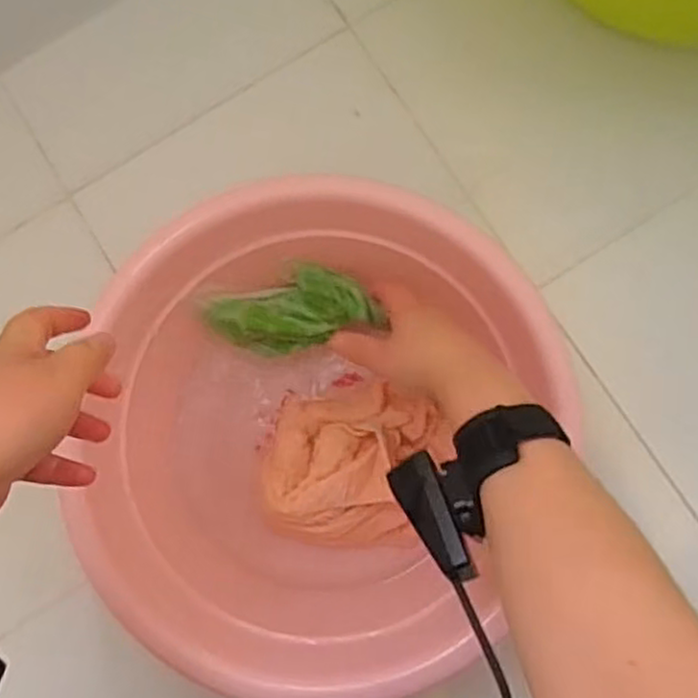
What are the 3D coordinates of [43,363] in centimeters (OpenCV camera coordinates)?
(-14.4, 0.7, 33.0)

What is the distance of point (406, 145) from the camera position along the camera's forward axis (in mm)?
631

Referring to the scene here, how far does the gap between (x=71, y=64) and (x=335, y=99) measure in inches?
9.59

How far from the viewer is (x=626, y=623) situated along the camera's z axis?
0.283 metres

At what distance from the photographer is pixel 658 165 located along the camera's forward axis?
619 millimetres

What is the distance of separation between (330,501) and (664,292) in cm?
34.2

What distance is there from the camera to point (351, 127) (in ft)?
2.079

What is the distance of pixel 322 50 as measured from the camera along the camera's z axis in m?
0.637

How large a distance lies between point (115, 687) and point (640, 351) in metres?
0.548

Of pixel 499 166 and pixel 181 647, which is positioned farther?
pixel 499 166

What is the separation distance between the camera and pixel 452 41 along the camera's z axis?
621 millimetres

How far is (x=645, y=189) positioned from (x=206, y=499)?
0.470 metres

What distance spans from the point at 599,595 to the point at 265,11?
570mm

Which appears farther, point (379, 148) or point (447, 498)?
point (379, 148)

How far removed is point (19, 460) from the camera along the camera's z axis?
30.5cm

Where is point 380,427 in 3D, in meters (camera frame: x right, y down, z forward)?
(0.025, 0.062, 0.553)

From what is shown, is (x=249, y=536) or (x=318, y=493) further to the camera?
(x=249, y=536)

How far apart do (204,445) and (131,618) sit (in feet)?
0.517

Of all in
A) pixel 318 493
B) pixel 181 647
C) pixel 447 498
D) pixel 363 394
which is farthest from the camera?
pixel 363 394

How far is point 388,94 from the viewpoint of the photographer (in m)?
0.632

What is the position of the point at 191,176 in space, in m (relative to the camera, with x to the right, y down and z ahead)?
(-0.145, -0.160, 0.639)

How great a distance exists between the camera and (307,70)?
0.637 metres

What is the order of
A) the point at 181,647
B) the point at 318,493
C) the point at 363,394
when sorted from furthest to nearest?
the point at 363,394 > the point at 318,493 > the point at 181,647
